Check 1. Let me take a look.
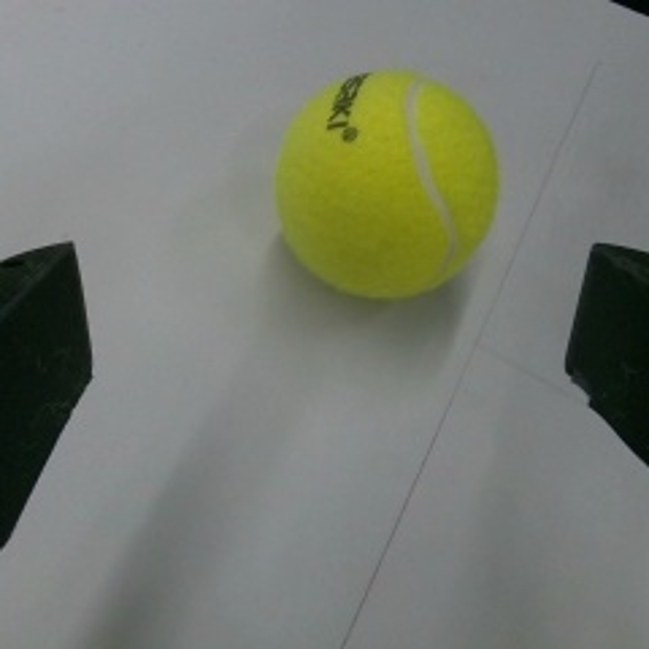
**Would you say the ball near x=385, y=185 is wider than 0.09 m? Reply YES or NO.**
NO

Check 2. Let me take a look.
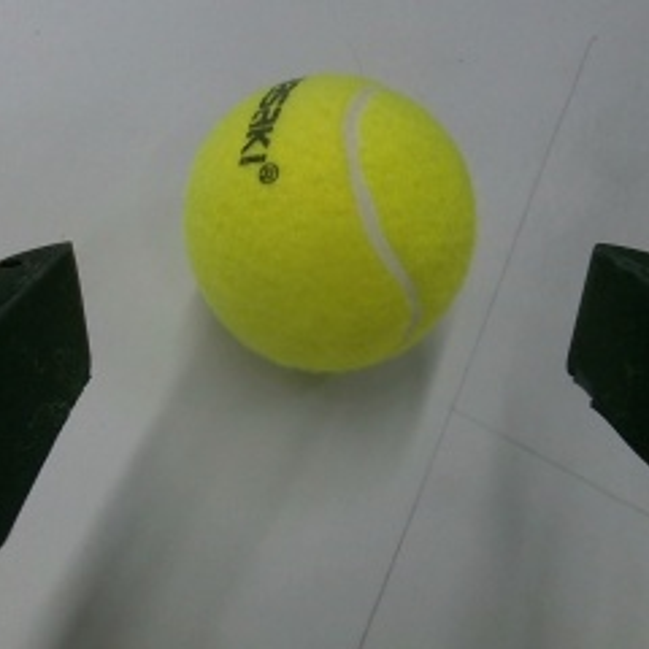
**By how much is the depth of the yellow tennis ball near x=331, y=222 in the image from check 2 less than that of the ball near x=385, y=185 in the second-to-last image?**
0.041 m

